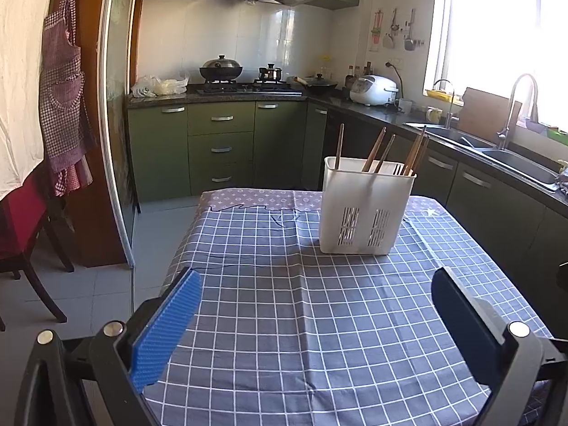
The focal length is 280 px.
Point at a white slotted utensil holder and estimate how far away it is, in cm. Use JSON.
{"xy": [366, 207], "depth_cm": 44.0}
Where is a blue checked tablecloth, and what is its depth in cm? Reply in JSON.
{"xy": [309, 332], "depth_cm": 32.7}
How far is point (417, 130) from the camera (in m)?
1.22
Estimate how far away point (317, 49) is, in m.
2.36
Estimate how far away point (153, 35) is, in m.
1.65
